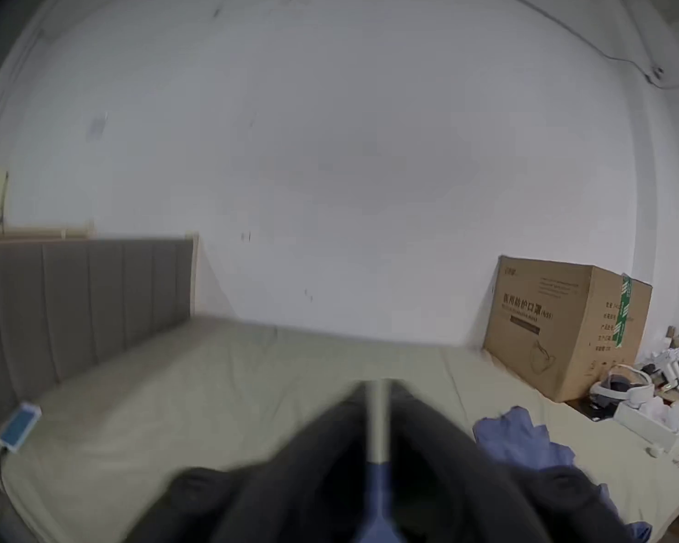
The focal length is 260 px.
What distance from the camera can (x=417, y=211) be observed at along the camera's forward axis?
3.827ft

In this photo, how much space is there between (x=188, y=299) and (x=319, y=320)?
25.46 inches

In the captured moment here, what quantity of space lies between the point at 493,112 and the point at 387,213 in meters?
0.877

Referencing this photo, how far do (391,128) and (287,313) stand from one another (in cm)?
102.3

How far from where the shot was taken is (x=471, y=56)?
106.0cm

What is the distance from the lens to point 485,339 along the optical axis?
1209mm

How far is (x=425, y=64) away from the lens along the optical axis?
42.57 inches

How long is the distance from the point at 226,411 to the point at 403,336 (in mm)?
908

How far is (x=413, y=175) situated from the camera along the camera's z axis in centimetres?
115.1

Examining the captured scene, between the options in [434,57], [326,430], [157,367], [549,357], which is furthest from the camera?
[434,57]

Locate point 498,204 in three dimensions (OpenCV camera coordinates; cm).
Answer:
(80.7, -35.4, 114.9)

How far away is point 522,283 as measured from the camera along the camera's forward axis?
0.979m

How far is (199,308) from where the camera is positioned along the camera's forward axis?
48.40 inches

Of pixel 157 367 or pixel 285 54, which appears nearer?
pixel 157 367

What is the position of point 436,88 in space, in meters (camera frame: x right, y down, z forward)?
(0.476, -0.976, 1.096)

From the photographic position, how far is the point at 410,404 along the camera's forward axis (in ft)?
0.282

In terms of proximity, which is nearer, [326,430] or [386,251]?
[326,430]

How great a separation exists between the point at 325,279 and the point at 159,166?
1.120 m

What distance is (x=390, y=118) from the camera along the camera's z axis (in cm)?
112.4

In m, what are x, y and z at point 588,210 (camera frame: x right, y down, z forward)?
(1.569, -0.412, 1.118)

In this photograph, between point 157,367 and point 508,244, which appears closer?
point 157,367

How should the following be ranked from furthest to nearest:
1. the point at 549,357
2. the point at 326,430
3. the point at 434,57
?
the point at 434,57
the point at 549,357
the point at 326,430

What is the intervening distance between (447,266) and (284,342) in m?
0.822
